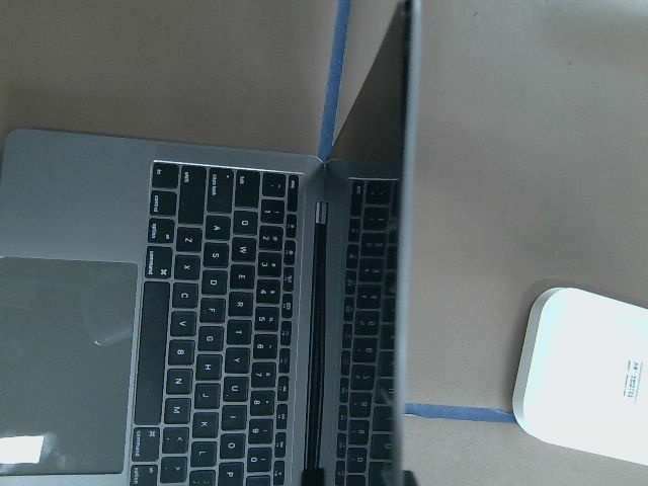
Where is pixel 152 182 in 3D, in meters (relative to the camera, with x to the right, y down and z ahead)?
(-0.120, -0.044, 0.327)

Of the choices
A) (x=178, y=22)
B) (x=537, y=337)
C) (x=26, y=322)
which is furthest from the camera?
(x=537, y=337)

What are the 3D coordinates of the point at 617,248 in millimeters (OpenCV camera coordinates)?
(248, 2, 399)

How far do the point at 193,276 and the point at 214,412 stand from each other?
94 mm

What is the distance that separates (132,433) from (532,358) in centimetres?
29.7

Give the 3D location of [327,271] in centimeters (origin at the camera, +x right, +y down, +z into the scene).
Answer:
(0.2, 1.9, 34.5)

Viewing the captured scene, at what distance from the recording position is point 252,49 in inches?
13.80

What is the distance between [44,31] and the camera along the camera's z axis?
32.3cm

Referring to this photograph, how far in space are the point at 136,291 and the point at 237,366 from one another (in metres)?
0.086

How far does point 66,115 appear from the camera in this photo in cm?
32.2

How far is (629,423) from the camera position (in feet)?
1.244

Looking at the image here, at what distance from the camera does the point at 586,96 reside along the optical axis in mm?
404

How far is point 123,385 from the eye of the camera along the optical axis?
12.32 inches

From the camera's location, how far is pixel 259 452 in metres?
0.326

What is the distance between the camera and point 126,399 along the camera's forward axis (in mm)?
313

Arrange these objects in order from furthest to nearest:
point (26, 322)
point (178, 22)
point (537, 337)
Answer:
1. point (537, 337)
2. point (178, 22)
3. point (26, 322)

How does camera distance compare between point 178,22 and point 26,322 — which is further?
point 178,22

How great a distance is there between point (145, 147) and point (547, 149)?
1.041 feet

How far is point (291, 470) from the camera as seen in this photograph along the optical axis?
32.9 centimetres

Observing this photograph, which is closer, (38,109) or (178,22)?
(38,109)

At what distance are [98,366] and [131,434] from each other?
51 mm

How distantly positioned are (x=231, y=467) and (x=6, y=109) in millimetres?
285
